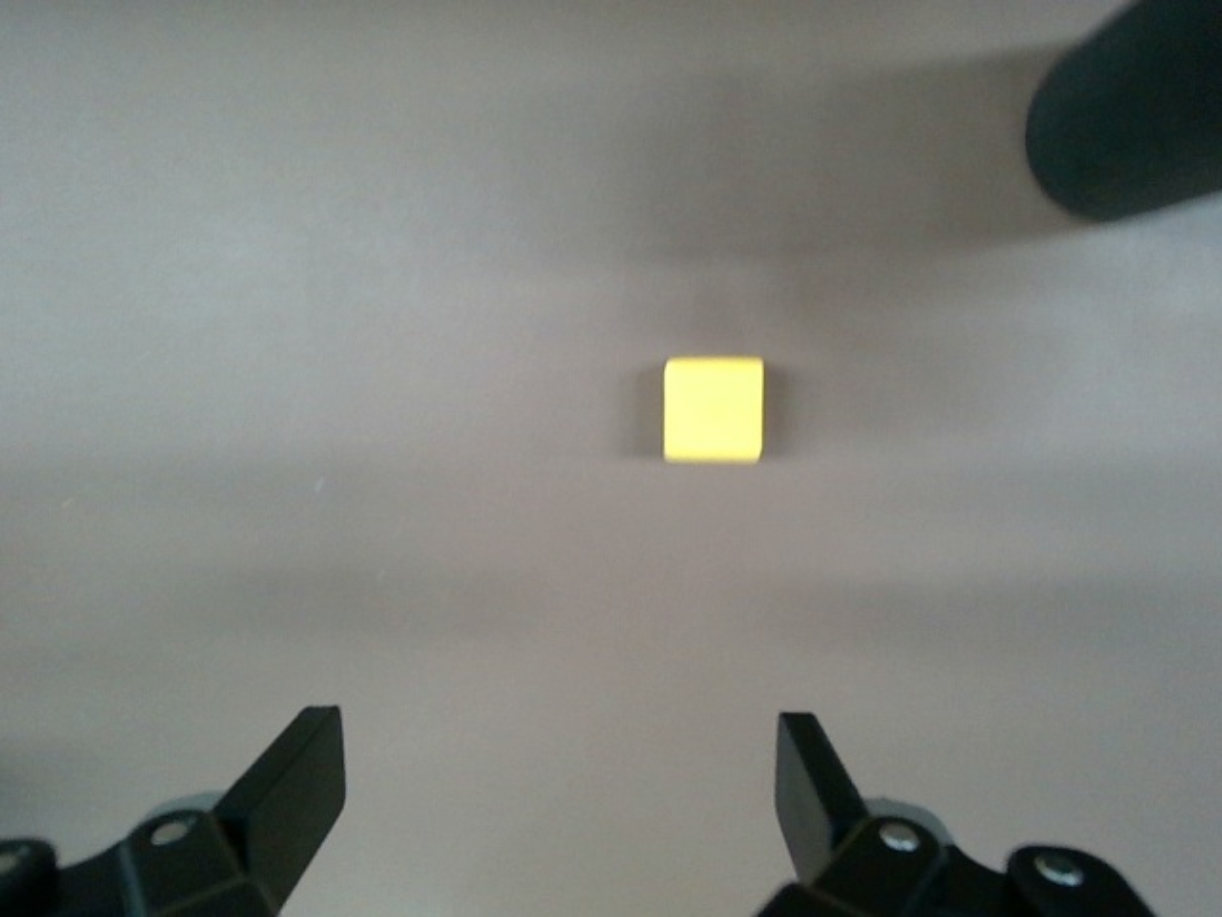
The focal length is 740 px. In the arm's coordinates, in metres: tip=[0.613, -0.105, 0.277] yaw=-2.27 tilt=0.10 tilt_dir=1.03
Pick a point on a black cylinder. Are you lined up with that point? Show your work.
Black cylinder: pixel (1137, 115)
Going straight down, the gripper lands at: (641, 501)
Gap right in the image ≈ 0.196 m
Gap up in the image ≈ 0.171 m
Image right, in the arm's axes = (cos(yaw), sin(yaw)) = (cos(-2.27), sin(-2.27)) = (-0.644, -0.765)
Image up, in the arm's axes = (-sin(yaw), cos(yaw)) = (0.765, -0.644)
Move = gap right × image right + gap up × image up = 0.196 × (-0.644, -0.765) + 0.171 × (0.765, -0.644) = (0.005, -0.260) m
Target = tip + move = (0.613, -0.105) + (0.005, -0.260) = (0.618, -0.365) m
Distance to move = √(0.005² + (-0.260)²) = 0.260 m
Lined up (within 0.02 m)? 0.260 ≥ 0.02, so no
